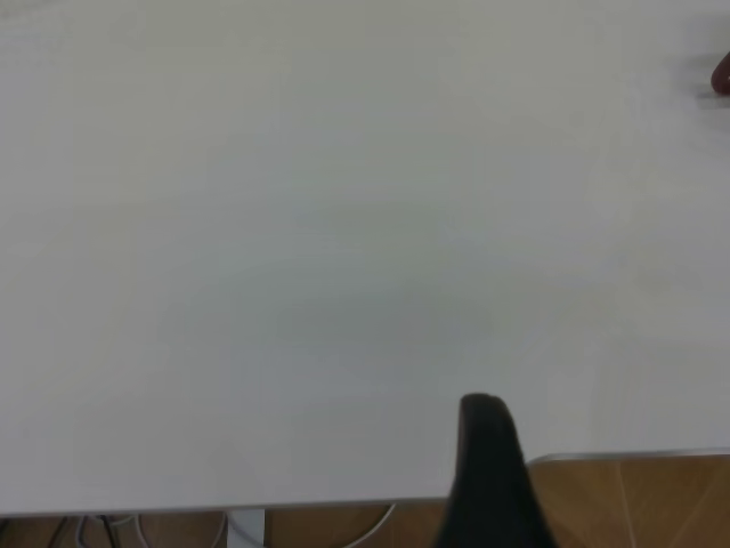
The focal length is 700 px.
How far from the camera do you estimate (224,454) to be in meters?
0.460

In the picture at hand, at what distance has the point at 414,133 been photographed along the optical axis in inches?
22.60

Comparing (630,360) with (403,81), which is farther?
(403,81)

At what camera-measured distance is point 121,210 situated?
21.34 inches

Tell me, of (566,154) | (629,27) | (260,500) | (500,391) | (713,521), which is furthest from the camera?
(713,521)

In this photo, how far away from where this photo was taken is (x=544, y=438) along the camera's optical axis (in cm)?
46.4

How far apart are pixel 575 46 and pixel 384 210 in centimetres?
23.6

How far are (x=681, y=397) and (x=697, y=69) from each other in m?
0.297

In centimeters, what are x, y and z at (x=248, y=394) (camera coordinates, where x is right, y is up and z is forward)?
(-8.5, -7.7, 47.8)

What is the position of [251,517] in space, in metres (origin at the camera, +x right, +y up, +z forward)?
(-0.191, -0.372, 1.109)

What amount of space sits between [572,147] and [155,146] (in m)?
0.336

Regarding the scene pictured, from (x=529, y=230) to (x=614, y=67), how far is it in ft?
0.595

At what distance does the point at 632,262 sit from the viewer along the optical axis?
52.1 cm

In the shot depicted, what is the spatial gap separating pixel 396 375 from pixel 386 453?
0.179 feet

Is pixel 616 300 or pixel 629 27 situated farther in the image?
pixel 629 27

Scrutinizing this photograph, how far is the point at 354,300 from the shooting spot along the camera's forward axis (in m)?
0.508

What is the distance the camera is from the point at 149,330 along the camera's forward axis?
0.498 metres

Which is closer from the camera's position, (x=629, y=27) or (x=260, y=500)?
(x=260, y=500)

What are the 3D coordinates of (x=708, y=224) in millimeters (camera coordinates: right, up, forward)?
(254, 44, 534)

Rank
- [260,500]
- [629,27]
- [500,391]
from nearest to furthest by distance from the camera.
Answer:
[260,500], [500,391], [629,27]

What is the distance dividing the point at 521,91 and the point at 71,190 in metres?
0.374

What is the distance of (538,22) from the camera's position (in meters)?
0.626

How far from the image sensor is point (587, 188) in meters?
0.549
